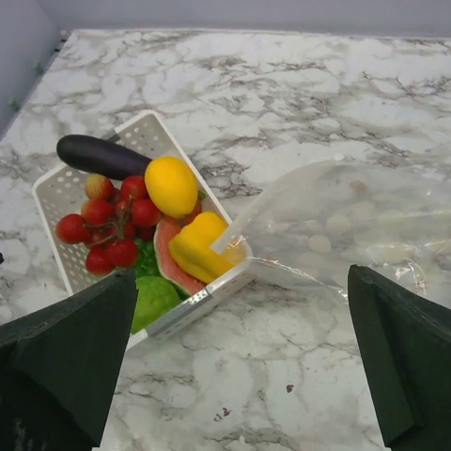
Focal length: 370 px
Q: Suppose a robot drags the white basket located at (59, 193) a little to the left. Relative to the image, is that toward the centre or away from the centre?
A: away from the centre
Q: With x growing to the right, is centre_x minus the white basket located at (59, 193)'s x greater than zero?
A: yes
